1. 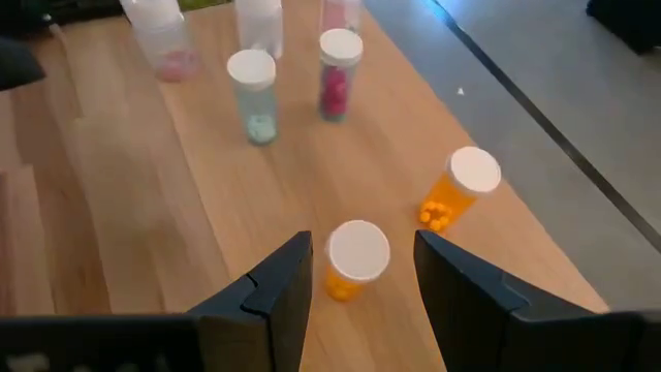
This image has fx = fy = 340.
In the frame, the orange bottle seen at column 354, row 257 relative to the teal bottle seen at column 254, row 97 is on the right.
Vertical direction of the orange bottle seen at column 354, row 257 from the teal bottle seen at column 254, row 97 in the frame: down
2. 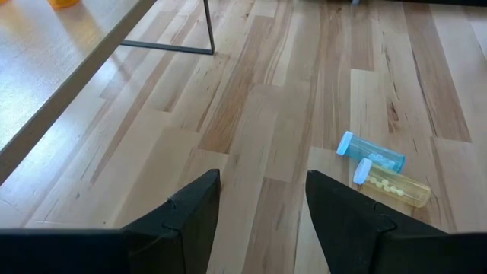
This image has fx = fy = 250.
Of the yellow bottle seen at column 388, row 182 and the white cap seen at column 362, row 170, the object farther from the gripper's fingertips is the yellow bottle.
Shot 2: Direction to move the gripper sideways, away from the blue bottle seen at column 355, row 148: left.
